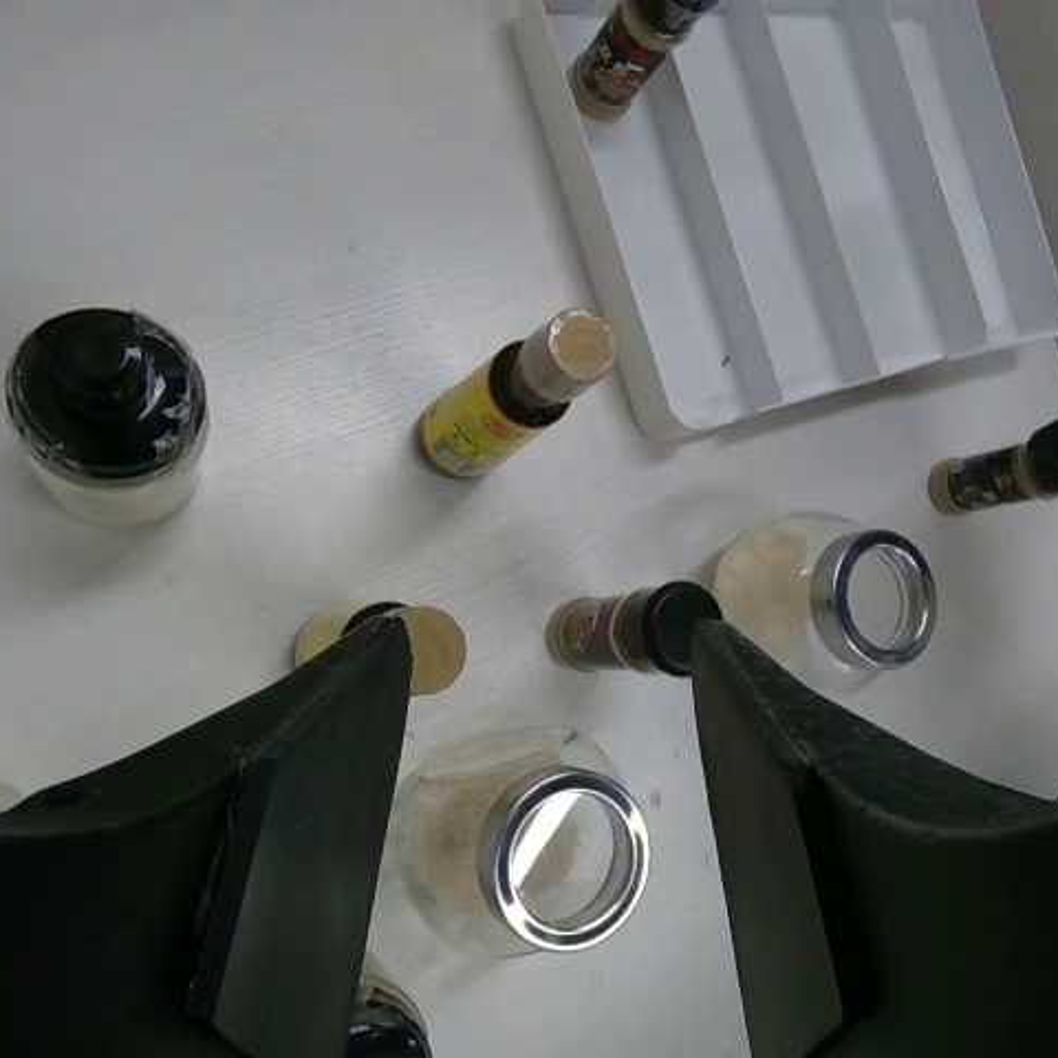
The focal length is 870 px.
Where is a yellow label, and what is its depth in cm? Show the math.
Pixel: (468, 435)
Endpoints: (447, 393), (499, 462)
Span in the image = √((499 - 447)² + (462 - 393)²) = 86 px
Real span ≈ 3.8 cm
Depth = focal length × real span / span in the image = 870 × 3.8 / 86 = 38.4 cm
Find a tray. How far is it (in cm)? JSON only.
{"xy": [805, 214], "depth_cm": 55.4}
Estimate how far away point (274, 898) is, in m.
0.085
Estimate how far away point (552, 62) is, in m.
0.460
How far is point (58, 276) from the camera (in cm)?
37.2
